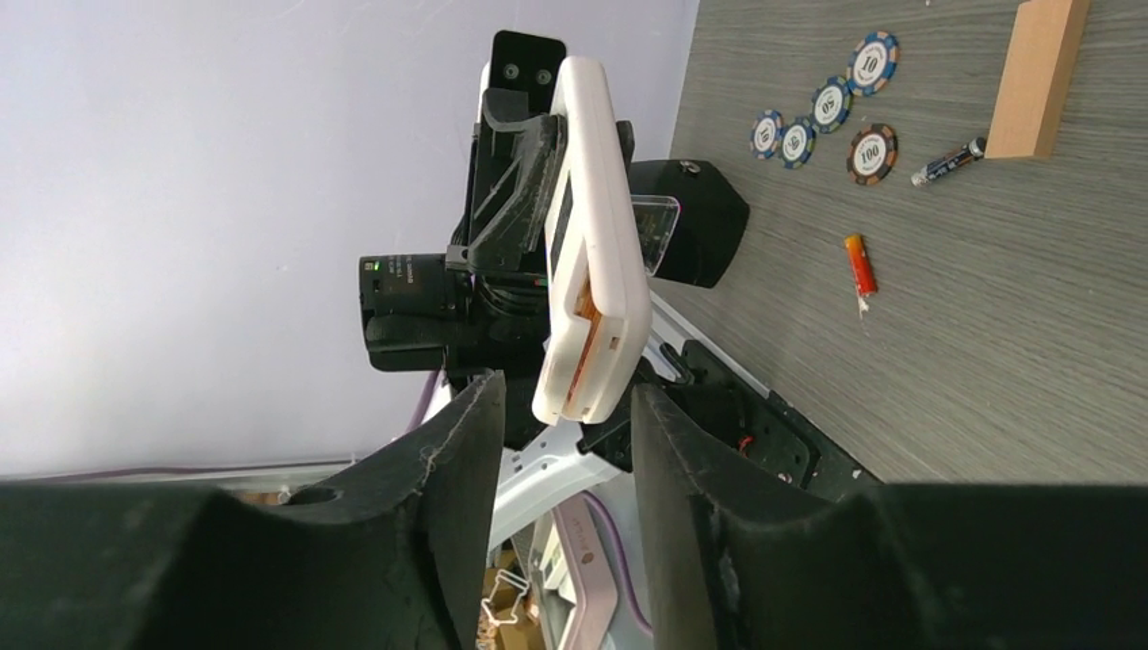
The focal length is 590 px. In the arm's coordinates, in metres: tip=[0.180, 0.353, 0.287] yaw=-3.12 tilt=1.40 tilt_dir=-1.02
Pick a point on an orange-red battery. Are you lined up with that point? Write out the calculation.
Orange-red battery: pixel (854, 244)
Where the gripper would land, going straight down: right of the picture
Error right in the picture ≈ -0.160 m
Error up in the picture ≈ 0.106 m
Picture right, in the arm's axes = (cos(yaw), sin(yaw)) = (cos(-3.12), sin(-3.12)) = (-1.000, -0.022)
Picture up, in the arm's axes = (-sin(yaw), cos(yaw)) = (0.022, -1.000)
Move = error right × picture right + error up × picture up = -0.160 × (-1.000, -0.022) + 0.106 × (0.022, -1.000) = (0.162, -0.102) m
Goal = tip + move = (0.180, 0.353) + (0.162, -0.102) = (0.342, 0.251) m
Distance to move = √(0.162² + (-0.102)²) = 0.191 m
Lined up (within 0.02 m)? 0.191 ≥ 0.02, so no
